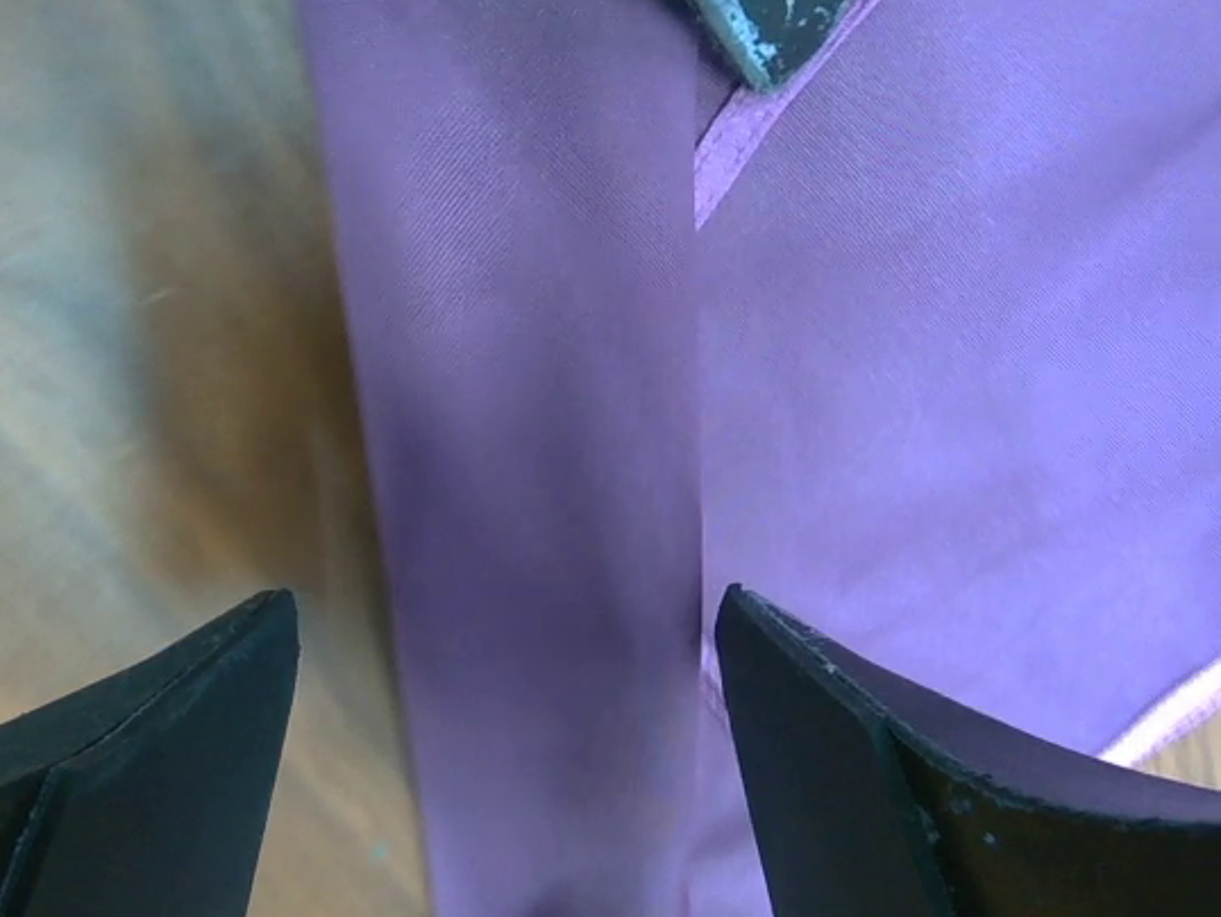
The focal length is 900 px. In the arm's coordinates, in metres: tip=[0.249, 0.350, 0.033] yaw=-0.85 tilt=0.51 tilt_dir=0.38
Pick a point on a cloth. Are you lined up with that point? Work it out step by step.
Cloth: at (906, 402)
Spot straight below the gripper: (487, 561)
Error right in the picture ≈ 0.081 m
Error up in the picture ≈ 0.026 m
Picture right, in the arm's axes = (cos(yaw), sin(yaw)) = (cos(-0.85), sin(-0.85)) = (0.660, -0.751)
Picture up, in the arm's axes = (-sin(yaw), cos(yaw)) = (0.751, 0.660)
Move = error right * picture right + error up * picture up = 0.081 * (0.660, -0.751) + 0.026 * (0.751, 0.660) = (0.073, -0.044) m
Goal = tip + move = (0.249, 0.350) + (0.073, -0.044) = (0.322, 0.306) m
Distance to move = sqrt(0.073^2 + (-0.044)^2) = 0.085 m
Lined up (within 0.02 m)? 0.085 >= 0.02, so no
